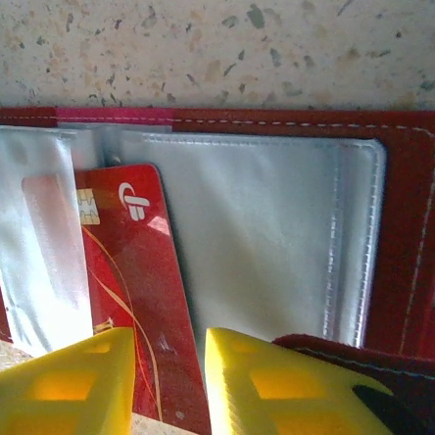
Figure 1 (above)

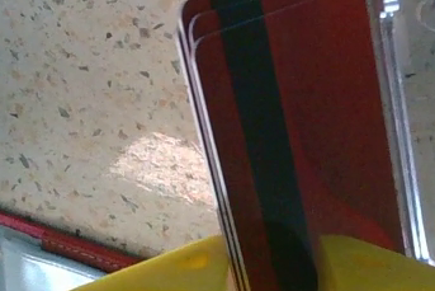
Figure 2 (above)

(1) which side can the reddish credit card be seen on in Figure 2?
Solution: right
